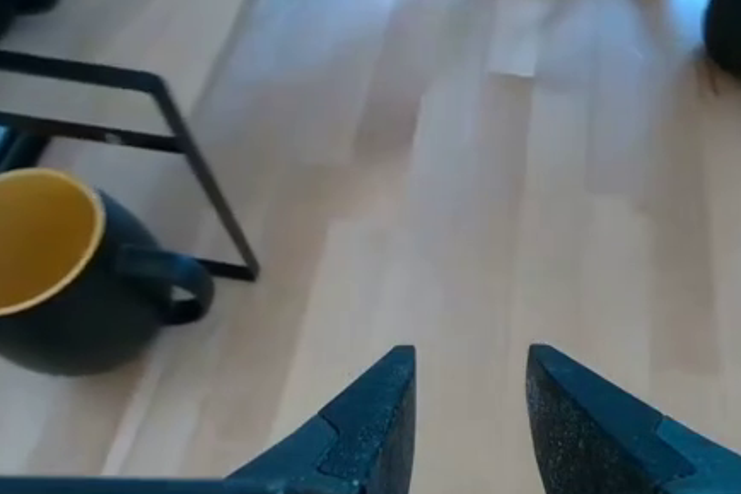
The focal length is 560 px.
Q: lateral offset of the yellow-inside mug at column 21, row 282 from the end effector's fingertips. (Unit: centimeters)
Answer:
Left 24.1 cm.
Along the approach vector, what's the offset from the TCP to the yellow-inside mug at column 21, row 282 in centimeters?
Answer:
~19.8 cm.
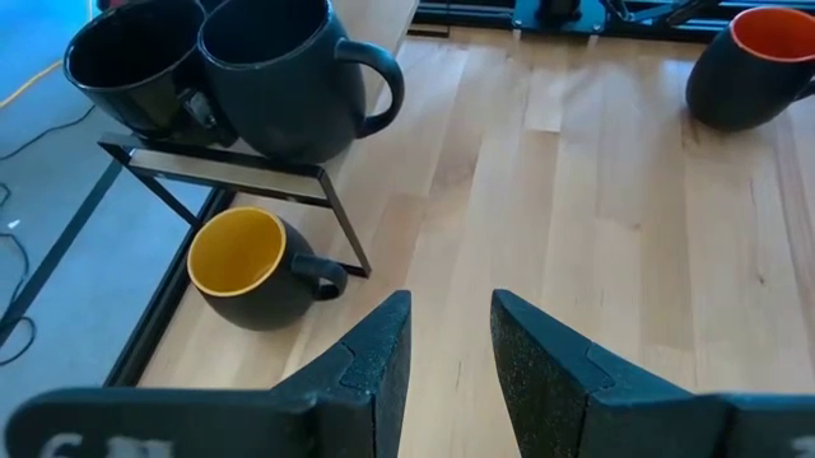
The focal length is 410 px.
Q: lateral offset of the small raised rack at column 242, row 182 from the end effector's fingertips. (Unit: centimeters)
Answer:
Left 14.5 cm.
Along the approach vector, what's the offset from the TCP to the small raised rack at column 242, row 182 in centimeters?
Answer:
~22.4 cm.
